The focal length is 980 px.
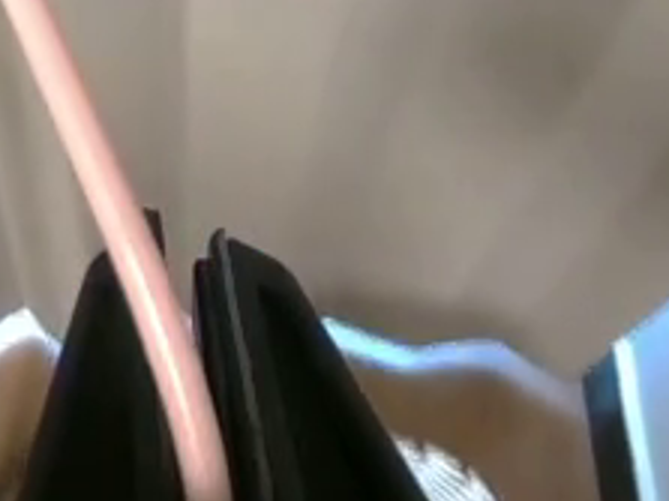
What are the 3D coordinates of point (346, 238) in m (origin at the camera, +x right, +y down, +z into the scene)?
(0.009, -0.011, 1.005)

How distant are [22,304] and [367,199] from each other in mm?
406

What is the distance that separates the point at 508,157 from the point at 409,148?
86 millimetres

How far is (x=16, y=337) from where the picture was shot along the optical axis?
109.5cm

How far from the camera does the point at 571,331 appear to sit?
113.0 cm

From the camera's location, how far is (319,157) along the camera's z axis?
0.870m

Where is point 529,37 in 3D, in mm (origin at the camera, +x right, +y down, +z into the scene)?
(136, -153, 764)

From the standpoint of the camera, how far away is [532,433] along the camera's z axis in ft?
3.869

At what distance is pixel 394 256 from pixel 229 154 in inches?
10.50

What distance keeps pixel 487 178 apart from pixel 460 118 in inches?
3.91

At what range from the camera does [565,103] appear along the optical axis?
2.771ft

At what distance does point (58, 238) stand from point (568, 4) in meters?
0.484

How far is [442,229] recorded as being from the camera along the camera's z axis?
1.010 metres

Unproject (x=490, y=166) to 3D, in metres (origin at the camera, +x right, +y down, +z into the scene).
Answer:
(0.132, -0.072, 0.916)

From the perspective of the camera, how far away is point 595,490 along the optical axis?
115.9 centimetres

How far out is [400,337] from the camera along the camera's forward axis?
1.207m

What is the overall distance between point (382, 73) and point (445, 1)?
0.267ft

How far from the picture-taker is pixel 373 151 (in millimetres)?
880
